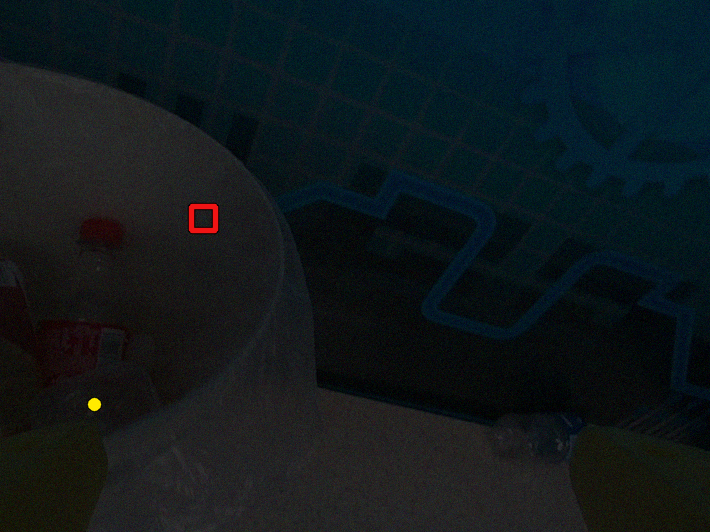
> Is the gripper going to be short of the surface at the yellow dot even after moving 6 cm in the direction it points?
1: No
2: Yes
2: Yes
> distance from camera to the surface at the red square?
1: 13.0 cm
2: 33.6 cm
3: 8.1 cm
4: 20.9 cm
2: 33.6 cm
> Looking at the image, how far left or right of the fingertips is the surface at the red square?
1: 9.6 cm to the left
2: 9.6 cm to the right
1: 9.6 cm to the left
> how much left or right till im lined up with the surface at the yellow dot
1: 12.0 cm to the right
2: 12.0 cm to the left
2: 12.0 cm to the left
